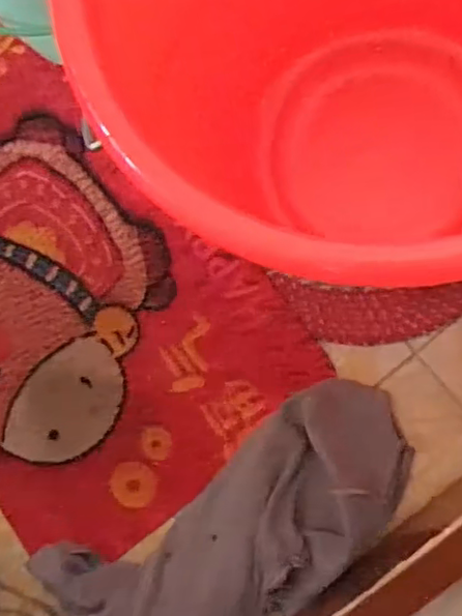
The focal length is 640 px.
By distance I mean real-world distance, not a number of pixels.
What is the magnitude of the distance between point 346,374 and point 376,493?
12.1 centimetres

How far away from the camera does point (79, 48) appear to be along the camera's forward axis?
1.122 feet

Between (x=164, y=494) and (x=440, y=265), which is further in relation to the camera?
(x=164, y=494)

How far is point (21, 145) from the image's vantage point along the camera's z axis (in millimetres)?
706

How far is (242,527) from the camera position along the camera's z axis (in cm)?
61.6

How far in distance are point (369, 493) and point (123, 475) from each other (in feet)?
0.830

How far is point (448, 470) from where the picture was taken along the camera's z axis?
607 millimetres

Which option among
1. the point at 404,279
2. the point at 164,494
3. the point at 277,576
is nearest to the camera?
the point at 404,279

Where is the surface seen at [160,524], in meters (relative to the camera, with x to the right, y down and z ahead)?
(-0.075, 0.232, 0.680)

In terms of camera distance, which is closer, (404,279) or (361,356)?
(404,279)

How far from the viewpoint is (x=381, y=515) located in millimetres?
609

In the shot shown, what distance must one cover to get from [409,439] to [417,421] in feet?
0.063

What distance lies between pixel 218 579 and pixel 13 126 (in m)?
0.546

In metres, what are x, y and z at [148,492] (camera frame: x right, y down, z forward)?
(-0.086, 0.195, 0.670)

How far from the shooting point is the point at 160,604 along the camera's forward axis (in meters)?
0.640

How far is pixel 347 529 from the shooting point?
1.987 ft

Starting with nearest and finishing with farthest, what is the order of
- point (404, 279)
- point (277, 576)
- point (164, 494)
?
point (404, 279)
point (277, 576)
point (164, 494)

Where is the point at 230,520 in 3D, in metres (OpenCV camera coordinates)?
(0.000, 0.209, 0.620)

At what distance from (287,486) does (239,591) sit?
0.116 metres

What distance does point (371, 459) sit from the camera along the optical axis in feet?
2.011

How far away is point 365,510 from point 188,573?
0.189 m

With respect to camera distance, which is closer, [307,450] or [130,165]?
[130,165]

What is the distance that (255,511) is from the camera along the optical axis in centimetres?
61.4
